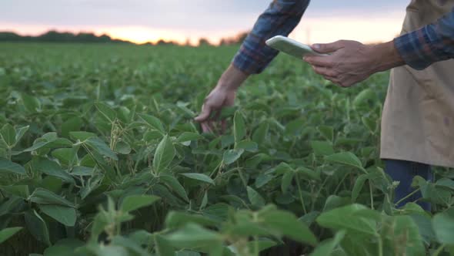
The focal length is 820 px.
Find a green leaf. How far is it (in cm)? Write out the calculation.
Pixel: (347, 220)
Edges: (318, 216), (375, 224)
Span in pixels = √((375 − 318)² + (224 − 216)²) = 58 px
True span ≈ 8.4 cm
Depth = focal length × true span / span in pixels = 820 × 8.4 / 58 = 118.8 cm
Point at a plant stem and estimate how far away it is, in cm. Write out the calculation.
Pixel: (300, 193)
Edges: (296, 173), (305, 213)
Span in pixels = √((305 − 296)² + (213 − 173)²) = 41 px
True span ≈ 9.1 cm
Depth = focal length × true span / span in pixels = 820 × 9.1 / 41 = 182.0 cm
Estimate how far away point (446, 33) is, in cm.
161.6
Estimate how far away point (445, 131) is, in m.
1.933
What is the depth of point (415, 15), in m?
1.944
